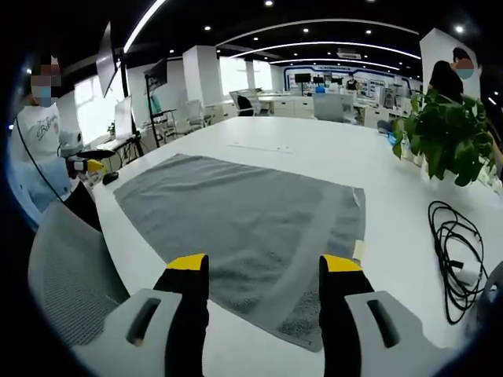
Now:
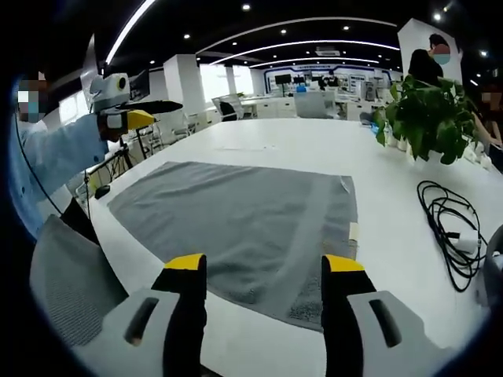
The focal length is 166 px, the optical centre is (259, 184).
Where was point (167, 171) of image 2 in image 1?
[177, 164]
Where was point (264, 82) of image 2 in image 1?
[283, 80]
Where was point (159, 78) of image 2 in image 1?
[177, 67]
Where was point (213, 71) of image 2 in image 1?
[233, 64]
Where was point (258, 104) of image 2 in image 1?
[275, 101]
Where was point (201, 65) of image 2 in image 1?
[221, 58]
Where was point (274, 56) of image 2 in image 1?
[295, 54]
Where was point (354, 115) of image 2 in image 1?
[371, 121]
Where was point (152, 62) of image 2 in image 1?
[171, 51]
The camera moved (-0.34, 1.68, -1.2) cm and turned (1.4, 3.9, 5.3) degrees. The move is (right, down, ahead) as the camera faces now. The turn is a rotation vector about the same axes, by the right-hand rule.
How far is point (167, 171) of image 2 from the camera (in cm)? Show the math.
In image 1: (177, 164)
Lens distortion: too large to triangulate
Depth by eye ≈ 53.2 cm
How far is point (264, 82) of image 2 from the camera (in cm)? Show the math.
In image 1: (283, 80)
Lens distortion: too large to triangulate
Depth by eye ≈ 618.9 cm
